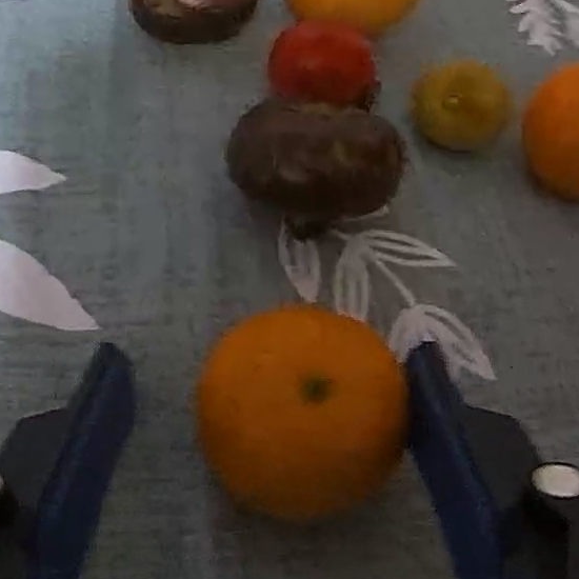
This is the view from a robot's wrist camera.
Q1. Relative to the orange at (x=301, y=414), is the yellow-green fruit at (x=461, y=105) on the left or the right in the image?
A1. Right.

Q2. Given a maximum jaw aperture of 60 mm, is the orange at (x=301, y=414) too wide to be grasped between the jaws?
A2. No.

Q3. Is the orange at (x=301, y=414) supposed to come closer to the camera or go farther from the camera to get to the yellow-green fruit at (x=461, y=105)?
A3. Farther.

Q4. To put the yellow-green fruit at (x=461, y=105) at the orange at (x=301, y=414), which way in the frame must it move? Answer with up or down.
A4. Down.

